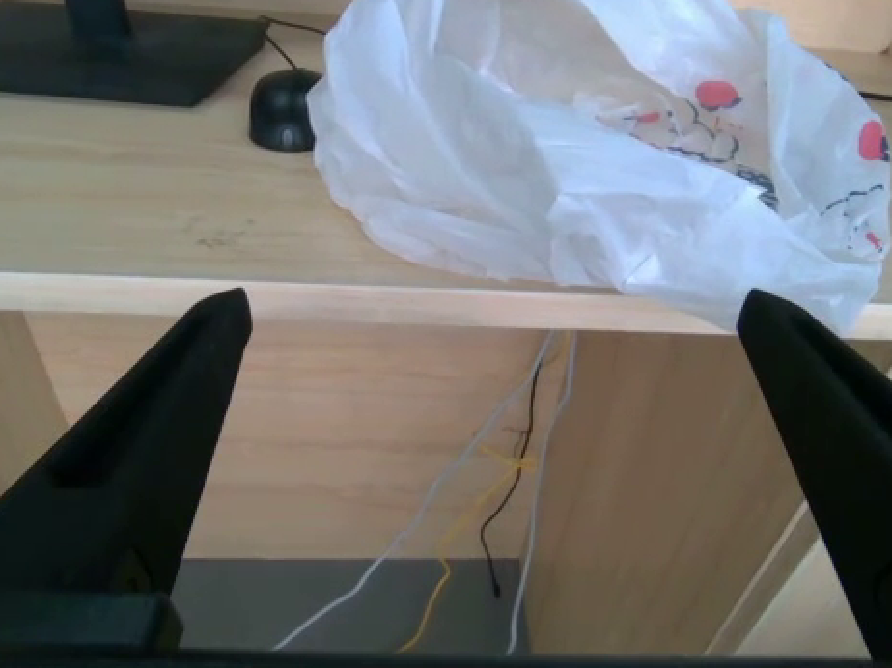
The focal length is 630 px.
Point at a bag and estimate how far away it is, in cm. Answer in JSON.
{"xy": [611, 149], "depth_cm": 17.8}
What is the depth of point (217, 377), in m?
0.117
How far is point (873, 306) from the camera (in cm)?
26.1
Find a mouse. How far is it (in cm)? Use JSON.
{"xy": [284, 109], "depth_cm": 36.3}
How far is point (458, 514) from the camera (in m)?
1.076
